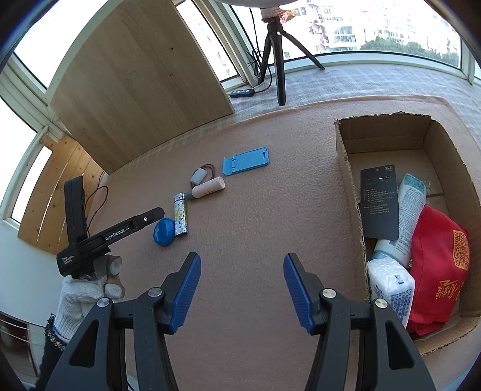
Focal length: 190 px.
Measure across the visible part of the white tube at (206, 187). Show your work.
Actual span ≈ 5.8 cm
Edges: (191, 193), (224, 181)
Span in pixels = √((224 − 191)² + (193 − 181)²) = 35 px
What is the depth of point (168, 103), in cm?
36.2
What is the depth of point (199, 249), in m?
0.264
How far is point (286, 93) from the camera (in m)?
0.345
